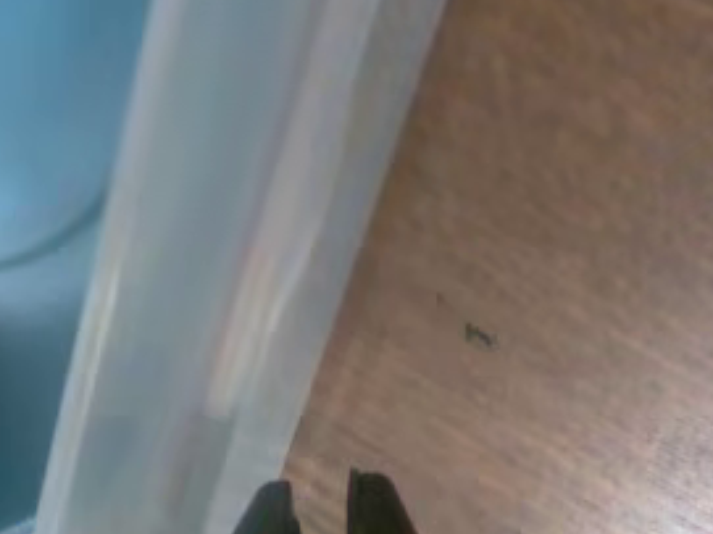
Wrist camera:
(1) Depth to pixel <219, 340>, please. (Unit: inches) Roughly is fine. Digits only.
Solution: 8
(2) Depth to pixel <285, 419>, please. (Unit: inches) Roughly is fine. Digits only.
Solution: 8
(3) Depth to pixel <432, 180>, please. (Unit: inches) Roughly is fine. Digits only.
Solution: 7
